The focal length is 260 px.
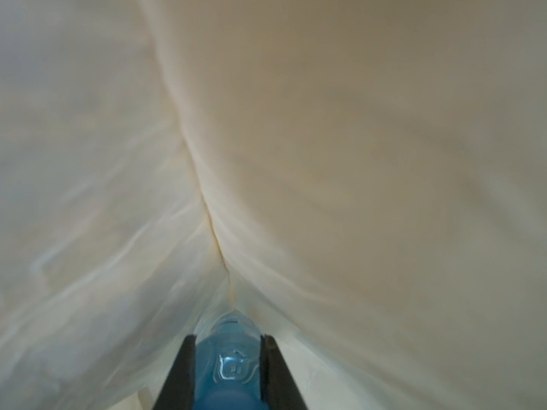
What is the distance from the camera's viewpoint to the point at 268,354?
82 mm

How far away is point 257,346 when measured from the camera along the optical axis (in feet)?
0.30

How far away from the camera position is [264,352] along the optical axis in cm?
8.4

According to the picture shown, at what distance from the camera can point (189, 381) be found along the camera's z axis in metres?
0.07

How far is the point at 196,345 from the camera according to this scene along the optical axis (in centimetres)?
8.6

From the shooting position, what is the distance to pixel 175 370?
0.07m

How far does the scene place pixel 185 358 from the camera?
79 mm
